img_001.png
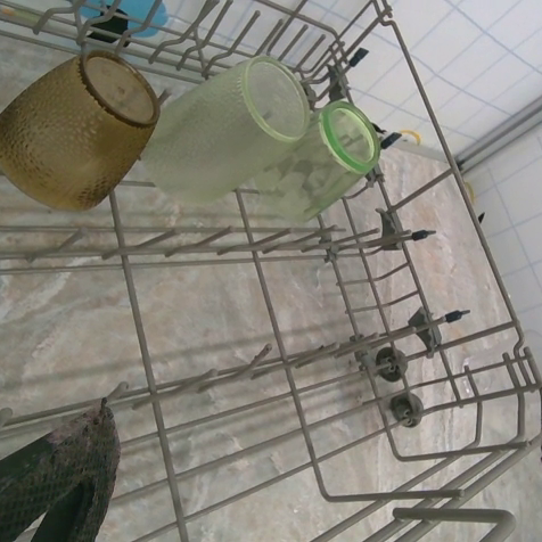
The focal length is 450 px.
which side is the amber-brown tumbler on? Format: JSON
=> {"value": "left"}
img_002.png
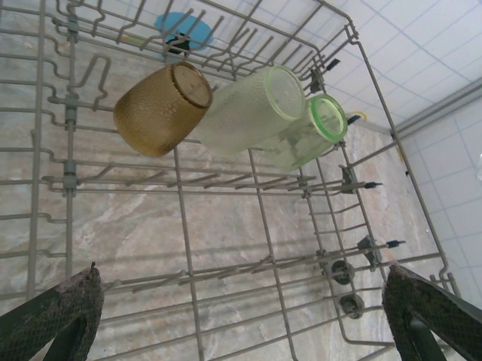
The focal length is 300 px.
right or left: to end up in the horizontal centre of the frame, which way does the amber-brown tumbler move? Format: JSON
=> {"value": "right"}
